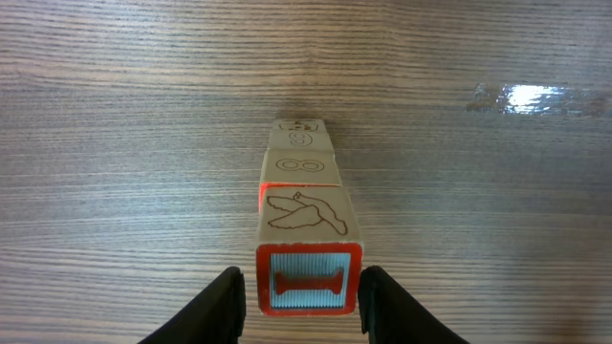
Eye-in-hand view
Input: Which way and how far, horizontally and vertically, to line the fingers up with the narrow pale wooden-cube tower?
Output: 0.002m right and 0.019m up
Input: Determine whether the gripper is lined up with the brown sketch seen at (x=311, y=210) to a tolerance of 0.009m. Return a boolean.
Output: False
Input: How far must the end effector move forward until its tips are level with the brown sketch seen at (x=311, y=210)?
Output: About 0.010m
